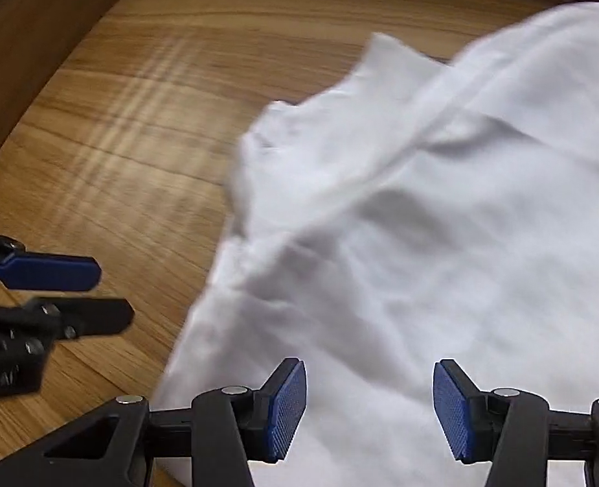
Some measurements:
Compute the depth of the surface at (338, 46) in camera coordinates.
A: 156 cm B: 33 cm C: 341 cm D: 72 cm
B
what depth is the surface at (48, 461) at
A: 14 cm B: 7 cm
B
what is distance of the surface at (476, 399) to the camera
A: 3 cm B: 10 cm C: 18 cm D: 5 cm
B
